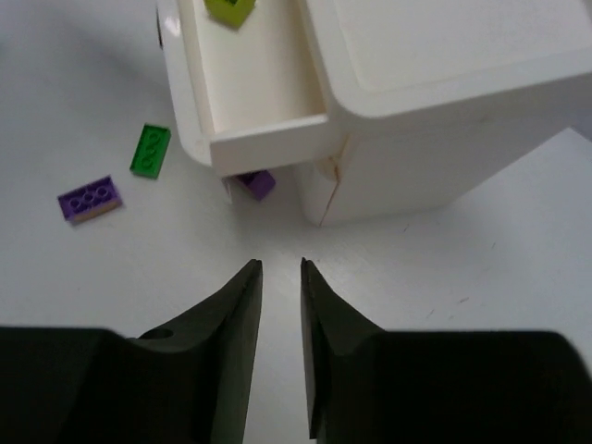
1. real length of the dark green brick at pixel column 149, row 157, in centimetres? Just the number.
6.6
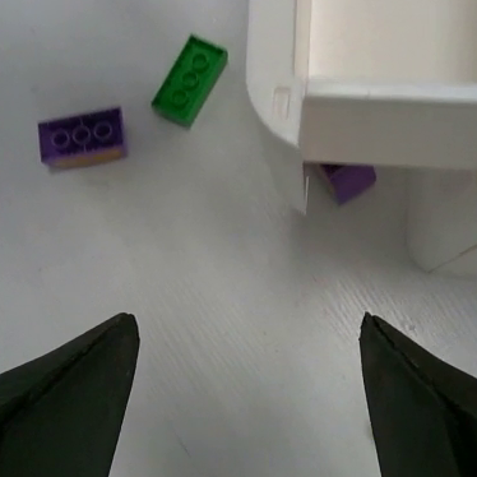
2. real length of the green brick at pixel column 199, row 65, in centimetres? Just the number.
6.8
